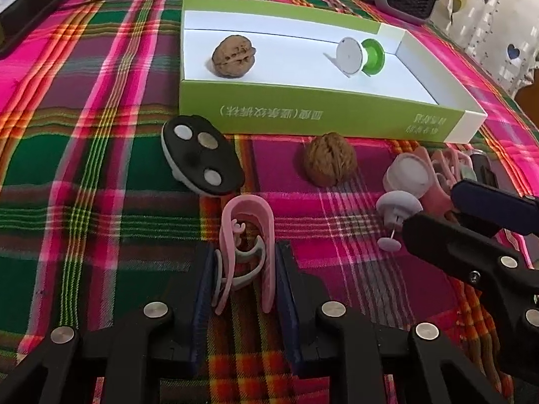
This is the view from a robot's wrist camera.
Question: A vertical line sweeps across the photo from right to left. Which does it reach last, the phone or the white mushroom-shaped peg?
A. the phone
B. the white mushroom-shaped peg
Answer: A.

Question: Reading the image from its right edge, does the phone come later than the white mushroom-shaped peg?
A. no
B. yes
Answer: B.

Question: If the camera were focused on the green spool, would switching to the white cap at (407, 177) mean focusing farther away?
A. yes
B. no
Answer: B.

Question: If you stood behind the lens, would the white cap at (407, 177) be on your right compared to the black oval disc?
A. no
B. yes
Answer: B.

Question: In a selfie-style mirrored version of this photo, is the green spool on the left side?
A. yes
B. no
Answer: A.

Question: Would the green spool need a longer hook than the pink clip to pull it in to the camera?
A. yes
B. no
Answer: A.

